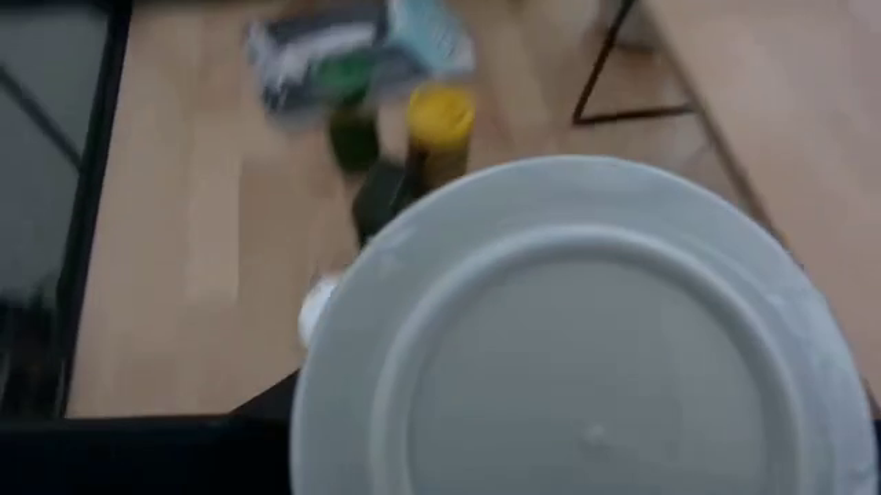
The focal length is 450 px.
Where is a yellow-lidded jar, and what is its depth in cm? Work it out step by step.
Pixel: (442, 103)
Opposite edges: (409, 139), (470, 139)
Span in pixels = 470 - 409 = 61 px
Real span: about 4.2 cm
Distance = focal length * real span / span in pixels = 450 * 4.2 / 61 = 31.0 cm
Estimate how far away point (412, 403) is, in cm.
6.9
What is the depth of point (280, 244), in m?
0.380
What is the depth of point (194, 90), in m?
0.450
